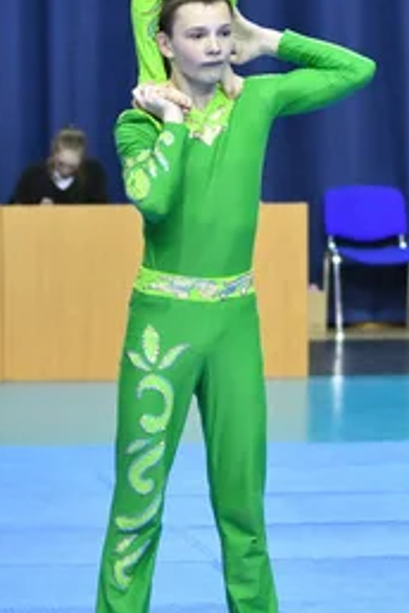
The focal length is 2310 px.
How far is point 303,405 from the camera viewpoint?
1197cm

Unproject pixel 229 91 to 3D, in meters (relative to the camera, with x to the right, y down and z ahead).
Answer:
(0.06, -0.52, 5.55)

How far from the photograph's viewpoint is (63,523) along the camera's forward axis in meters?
8.53

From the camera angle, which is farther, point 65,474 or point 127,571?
point 65,474

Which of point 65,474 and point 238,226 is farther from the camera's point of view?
point 65,474

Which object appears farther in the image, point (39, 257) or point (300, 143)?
point (300, 143)

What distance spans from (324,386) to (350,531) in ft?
15.2

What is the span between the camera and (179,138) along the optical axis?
5386mm

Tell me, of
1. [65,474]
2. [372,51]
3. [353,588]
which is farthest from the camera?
[372,51]

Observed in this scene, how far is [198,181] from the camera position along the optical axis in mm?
5481

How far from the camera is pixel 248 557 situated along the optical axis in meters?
5.54

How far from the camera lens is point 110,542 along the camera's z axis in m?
5.57

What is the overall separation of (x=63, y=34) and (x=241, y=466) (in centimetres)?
1174

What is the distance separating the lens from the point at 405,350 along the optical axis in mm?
15037

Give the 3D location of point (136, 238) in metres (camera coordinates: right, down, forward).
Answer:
(-0.38, -0.38, 13.00)

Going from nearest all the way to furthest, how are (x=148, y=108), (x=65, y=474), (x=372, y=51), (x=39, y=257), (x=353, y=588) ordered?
(x=148, y=108) < (x=353, y=588) < (x=65, y=474) < (x=39, y=257) < (x=372, y=51)

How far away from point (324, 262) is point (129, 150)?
11.1 m

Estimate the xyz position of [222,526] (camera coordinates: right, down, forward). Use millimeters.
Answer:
(43, 522, 5535)

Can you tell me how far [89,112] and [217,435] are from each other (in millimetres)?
11666

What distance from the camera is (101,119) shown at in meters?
17.0

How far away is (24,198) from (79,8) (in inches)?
132

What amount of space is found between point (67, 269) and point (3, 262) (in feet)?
1.18

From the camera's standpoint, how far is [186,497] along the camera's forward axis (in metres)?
9.15
